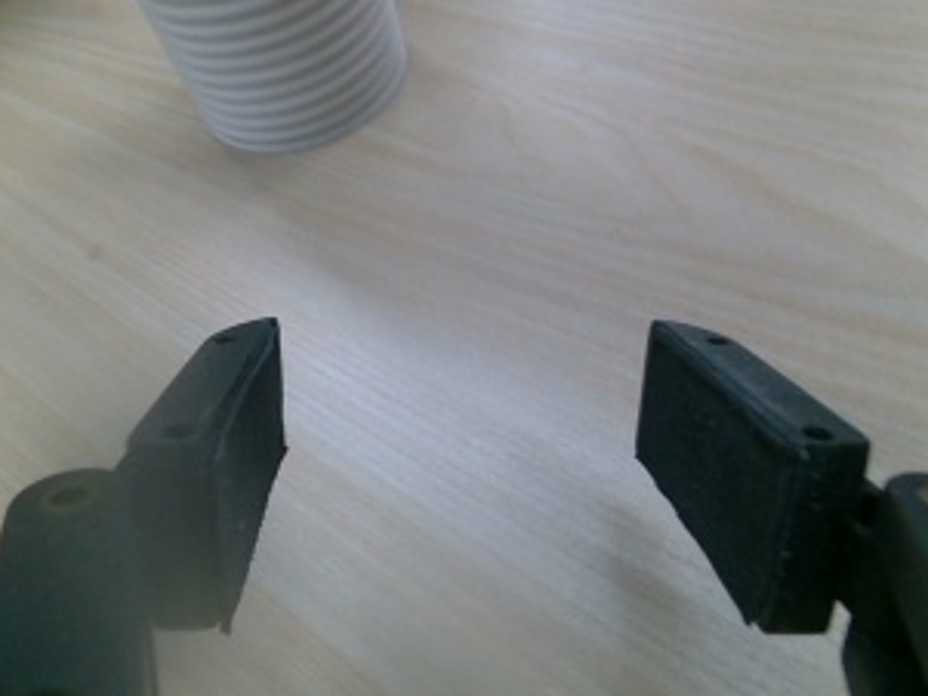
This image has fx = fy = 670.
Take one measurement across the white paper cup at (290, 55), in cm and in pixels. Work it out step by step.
True size ~ 7.0 cm
Opposite edges: (171, 55), (402, 55)
Size in pixels = 402 - 171 = 231 px
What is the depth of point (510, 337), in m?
0.16
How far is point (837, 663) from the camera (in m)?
0.11
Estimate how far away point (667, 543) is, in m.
0.13
